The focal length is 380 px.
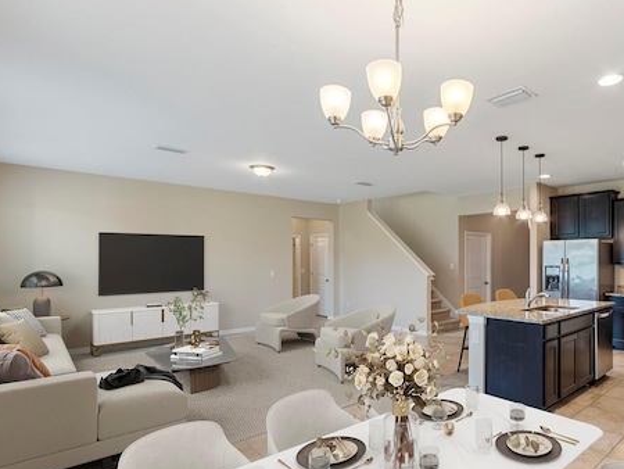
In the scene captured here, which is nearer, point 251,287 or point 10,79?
point 10,79

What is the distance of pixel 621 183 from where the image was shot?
6012 mm

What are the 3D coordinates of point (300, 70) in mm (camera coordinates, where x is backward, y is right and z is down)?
(-2758, -63, -1137)

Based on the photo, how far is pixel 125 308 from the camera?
6350mm

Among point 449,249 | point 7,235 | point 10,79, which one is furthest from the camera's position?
point 449,249

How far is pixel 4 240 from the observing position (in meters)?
5.79

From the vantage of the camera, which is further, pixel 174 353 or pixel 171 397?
pixel 174 353

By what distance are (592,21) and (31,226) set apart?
6.90 m

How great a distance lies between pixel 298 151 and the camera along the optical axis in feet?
15.7

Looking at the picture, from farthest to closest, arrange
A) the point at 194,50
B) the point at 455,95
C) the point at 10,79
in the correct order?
1. the point at 10,79
2. the point at 194,50
3. the point at 455,95

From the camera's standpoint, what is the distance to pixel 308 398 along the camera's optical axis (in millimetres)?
1983

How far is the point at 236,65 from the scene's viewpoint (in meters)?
2.75

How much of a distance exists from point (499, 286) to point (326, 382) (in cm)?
563

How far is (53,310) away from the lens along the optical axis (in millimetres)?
6077

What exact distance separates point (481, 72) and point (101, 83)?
2.80 meters

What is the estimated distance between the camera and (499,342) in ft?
12.0

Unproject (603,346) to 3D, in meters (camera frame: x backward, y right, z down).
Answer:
(-4.22, 3.50, 1.34)

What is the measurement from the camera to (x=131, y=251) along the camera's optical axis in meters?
6.68

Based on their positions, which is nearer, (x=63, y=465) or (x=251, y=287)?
(x=63, y=465)

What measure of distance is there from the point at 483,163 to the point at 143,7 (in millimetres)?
4284

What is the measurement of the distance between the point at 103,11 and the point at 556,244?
661 centimetres

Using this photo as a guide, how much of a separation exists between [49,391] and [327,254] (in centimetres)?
707

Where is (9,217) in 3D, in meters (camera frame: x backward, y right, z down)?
(-5.85, -4.21, -0.22)
